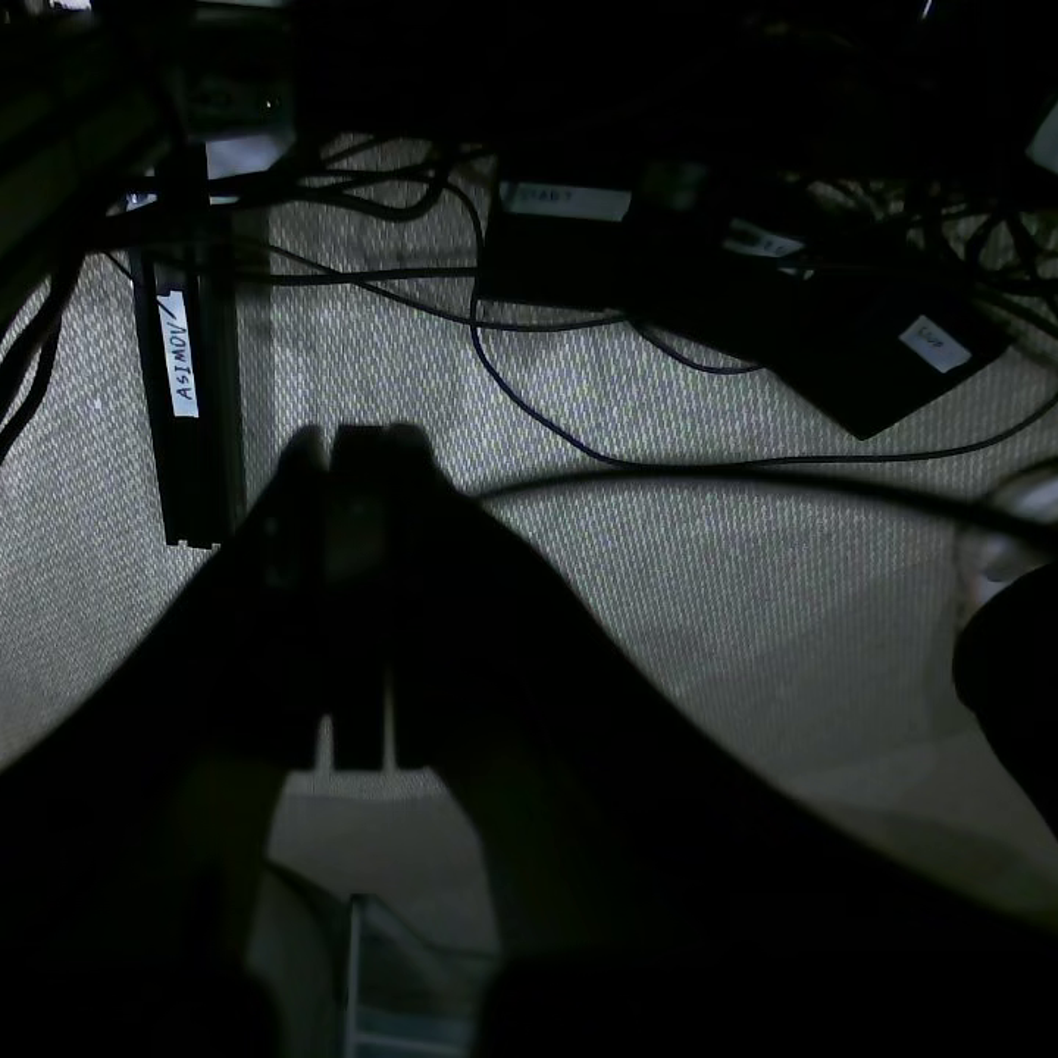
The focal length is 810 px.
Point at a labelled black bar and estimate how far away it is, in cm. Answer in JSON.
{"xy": [184, 396], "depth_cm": 61.3}
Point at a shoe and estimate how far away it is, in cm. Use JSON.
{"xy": [1049, 507], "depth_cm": 67.7}
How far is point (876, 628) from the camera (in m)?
0.790
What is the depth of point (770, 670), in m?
0.834
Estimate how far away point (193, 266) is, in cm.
55.3
